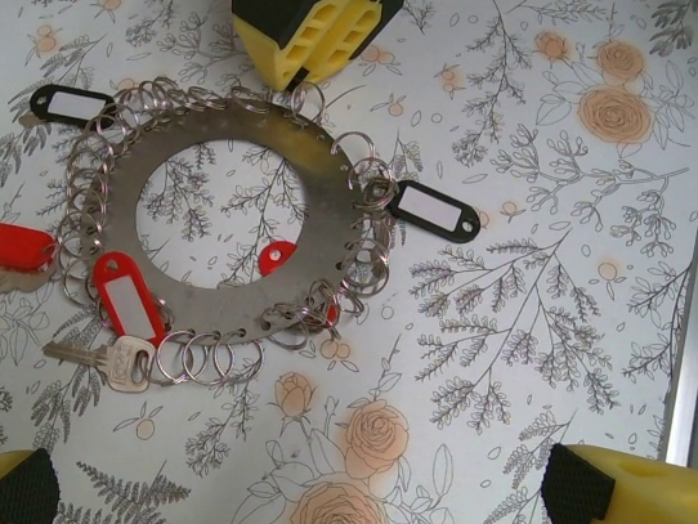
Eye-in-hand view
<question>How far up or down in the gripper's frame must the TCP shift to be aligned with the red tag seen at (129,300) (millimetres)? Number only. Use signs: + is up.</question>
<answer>-33</answer>
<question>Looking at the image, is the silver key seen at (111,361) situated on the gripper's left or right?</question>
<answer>left</answer>
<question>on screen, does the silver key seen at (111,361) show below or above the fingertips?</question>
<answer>above</answer>
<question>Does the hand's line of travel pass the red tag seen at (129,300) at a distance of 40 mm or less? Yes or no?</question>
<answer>no</answer>
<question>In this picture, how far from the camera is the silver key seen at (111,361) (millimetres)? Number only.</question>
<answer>226</answer>
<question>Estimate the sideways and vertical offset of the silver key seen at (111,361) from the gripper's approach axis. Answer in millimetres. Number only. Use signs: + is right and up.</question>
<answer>(-83, -56)</answer>
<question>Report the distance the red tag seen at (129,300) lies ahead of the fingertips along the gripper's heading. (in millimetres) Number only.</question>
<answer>133</answer>
